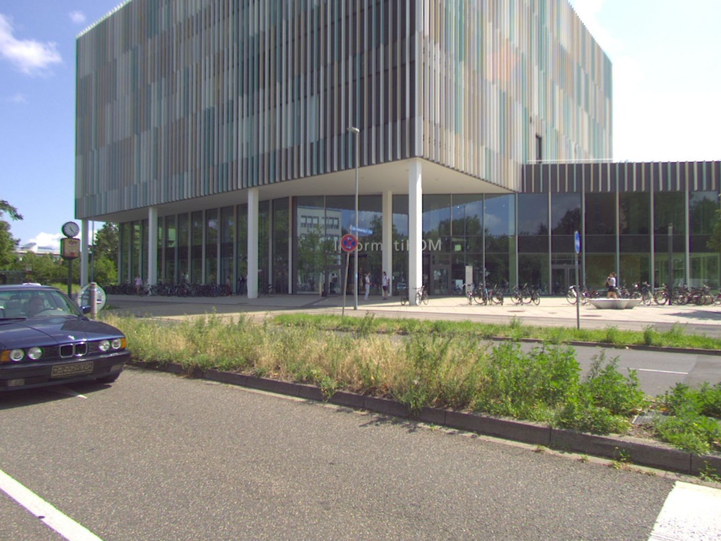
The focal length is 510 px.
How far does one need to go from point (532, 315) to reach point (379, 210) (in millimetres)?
28379

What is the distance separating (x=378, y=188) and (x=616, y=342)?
86.2ft

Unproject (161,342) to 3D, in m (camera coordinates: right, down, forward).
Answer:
(-3.36, 1.18, 8.55)

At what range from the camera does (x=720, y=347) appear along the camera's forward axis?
11.0 meters

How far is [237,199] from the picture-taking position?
41.1 meters

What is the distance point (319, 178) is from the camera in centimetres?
3357

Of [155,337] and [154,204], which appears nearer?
[155,337]

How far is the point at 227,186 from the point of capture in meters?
38.6

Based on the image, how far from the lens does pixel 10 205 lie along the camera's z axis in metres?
56.3

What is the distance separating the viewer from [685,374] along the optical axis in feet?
26.5

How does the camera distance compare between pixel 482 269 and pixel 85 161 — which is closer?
pixel 482 269

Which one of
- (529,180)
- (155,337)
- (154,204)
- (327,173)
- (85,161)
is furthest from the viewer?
(85,161)

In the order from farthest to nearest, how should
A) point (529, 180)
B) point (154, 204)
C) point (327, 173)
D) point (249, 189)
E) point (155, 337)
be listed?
point (154, 204)
point (529, 180)
point (249, 189)
point (327, 173)
point (155, 337)

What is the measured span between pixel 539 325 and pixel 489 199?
87.1 ft

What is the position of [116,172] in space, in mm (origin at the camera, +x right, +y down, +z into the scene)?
(-24130, -9431, 49962)

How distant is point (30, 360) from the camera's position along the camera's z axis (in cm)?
633

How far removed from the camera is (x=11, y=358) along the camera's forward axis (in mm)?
6377

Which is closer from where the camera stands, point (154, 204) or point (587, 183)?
point (587, 183)

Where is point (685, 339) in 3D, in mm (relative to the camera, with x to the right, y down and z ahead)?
(7478, 1547, 11725)

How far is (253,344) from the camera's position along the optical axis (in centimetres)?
791

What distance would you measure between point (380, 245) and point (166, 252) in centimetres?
2546

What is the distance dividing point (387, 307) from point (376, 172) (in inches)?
334

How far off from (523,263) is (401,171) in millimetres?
30550
